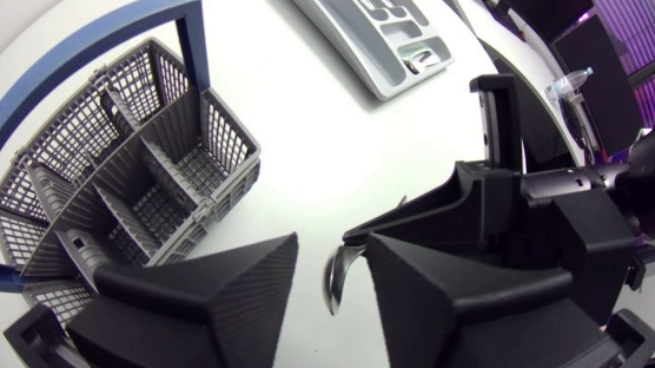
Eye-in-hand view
the grey moulded drawer organizer at <378, 27> observed depth: 39 cm
point <383, 359> observed depth: 29 cm
point <336, 165> observed depth: 34 cm
point <434, 343> observed depth: 4 cm
point <510, 47> observed depth: 83 cm
